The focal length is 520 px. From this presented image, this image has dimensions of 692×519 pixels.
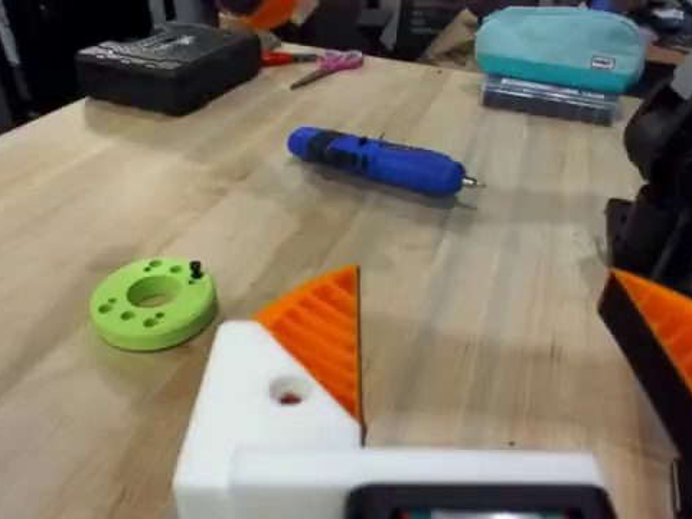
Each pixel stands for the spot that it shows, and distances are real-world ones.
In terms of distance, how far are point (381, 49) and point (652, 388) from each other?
1666mm

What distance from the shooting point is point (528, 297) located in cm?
44.0

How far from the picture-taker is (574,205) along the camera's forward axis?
0.56 m

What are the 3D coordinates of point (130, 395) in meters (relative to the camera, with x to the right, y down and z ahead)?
(-0.141, 0.089, 0.346)

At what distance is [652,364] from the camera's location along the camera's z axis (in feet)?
0.59

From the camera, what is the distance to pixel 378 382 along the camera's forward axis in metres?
0.36

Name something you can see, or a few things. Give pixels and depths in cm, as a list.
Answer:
- holder (117, 317): 37.4 cm
- small dark screw (196, 268): 40.9 cm

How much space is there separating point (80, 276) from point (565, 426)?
0.39m

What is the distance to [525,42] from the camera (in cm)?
75.6

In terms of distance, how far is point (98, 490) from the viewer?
0.961 ft

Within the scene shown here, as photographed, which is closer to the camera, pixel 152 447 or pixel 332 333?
pixel 332 333

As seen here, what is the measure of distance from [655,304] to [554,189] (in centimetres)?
44.0

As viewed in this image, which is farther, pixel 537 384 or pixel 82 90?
pixel 82 90

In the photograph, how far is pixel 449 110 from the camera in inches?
30.49

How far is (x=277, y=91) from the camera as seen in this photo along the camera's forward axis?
0.81 metres

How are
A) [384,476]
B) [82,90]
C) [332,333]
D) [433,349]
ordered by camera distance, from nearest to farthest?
[384,476] → [332,333] → [433,349] → [82,90]

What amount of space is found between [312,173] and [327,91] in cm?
27.0

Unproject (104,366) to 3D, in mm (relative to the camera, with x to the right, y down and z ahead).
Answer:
(-166, 74, 364)
